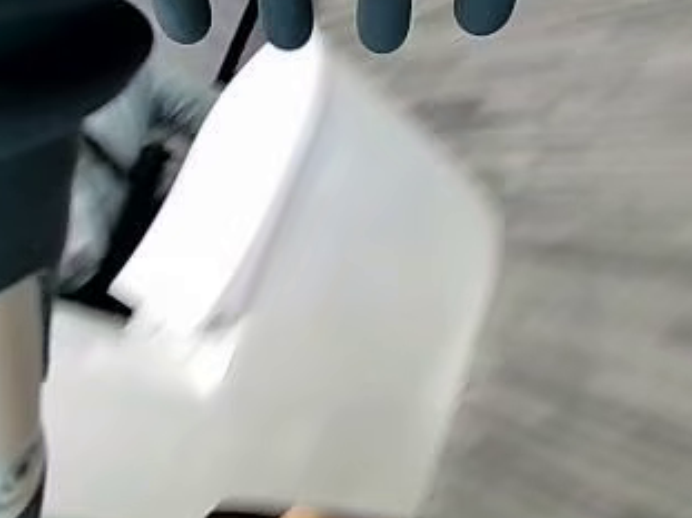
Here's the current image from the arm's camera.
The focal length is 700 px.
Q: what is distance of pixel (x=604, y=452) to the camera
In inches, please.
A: 34.3
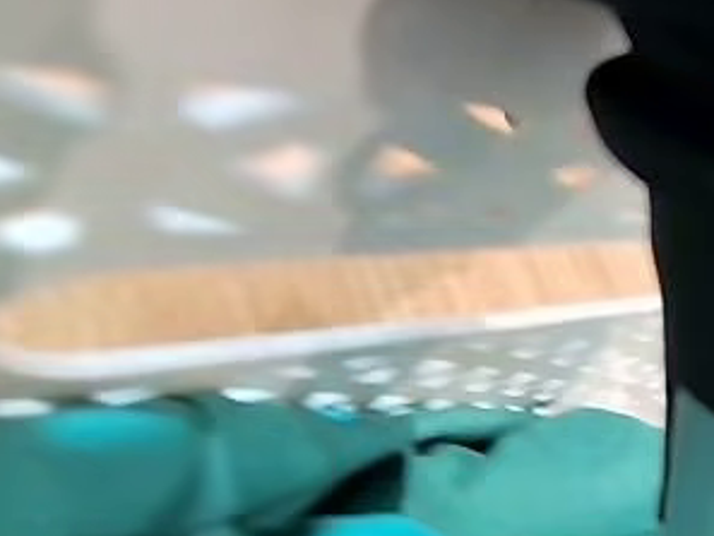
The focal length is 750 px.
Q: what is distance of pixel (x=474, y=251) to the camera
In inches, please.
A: 4.7
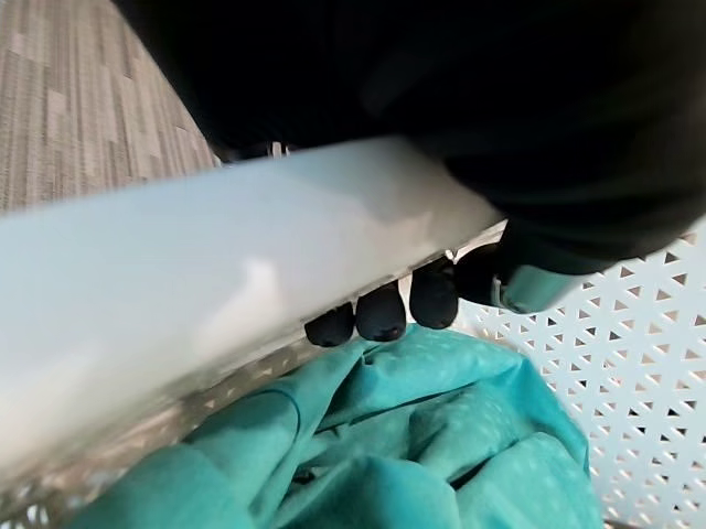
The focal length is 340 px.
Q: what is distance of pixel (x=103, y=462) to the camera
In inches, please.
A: 4.5
